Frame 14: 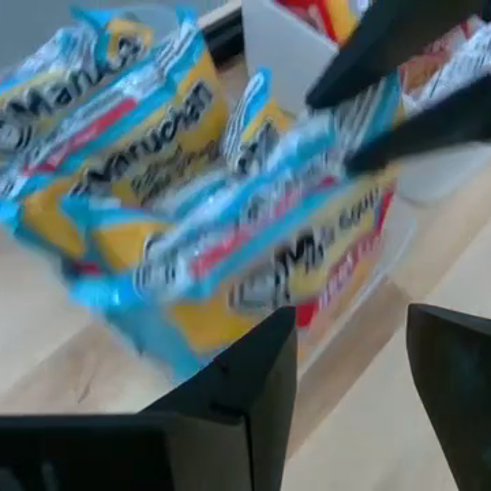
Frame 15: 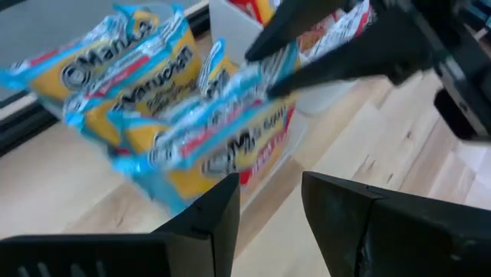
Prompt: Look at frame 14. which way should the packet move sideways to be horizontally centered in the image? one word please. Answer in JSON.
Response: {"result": "right"}

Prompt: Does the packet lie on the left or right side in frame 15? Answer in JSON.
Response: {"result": "left"}

